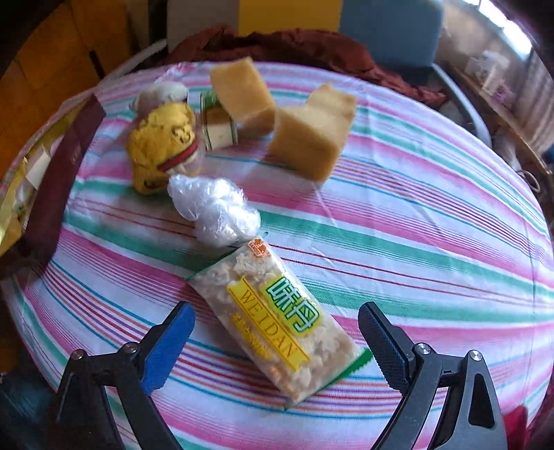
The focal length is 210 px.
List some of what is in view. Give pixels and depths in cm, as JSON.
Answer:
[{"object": "pale sock", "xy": [159, 95], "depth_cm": 16.6}, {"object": "yellow plush", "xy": [162, 145], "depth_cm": 11.8}, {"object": "WEIDAN snack pack", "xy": [277, 318], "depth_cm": 10.8}, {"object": "crumpled plastic wad", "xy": [215, 211], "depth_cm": 12.0}, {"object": "small green-striped box", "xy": [219, 126], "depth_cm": 15.7}]

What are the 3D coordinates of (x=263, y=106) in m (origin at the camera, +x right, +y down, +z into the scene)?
(-0.009, -0.101, 0.134)

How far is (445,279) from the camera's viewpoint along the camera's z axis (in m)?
0.136

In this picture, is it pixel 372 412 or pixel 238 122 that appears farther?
pixel 238 122

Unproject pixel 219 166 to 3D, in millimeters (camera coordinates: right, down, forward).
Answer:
(-50, -66, 173)

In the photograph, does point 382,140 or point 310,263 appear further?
point 382,140

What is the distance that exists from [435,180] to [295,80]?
0.736ft

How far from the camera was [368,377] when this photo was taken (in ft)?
0.363

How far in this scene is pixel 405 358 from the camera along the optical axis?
61 millimetres

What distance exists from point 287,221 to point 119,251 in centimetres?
13.9

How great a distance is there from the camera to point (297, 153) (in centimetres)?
15.6

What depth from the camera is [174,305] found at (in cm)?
12.7

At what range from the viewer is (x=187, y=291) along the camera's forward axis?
13.1 centimetres

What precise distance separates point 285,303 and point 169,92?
0.239 metres

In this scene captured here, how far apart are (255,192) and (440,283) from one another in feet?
0.564

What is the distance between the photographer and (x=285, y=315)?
10.9 cm

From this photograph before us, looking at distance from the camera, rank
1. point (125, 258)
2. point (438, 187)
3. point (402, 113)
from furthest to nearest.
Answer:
point (402, 113) > point (438, 187) > point (125, 258)

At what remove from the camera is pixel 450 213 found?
162 millimetres
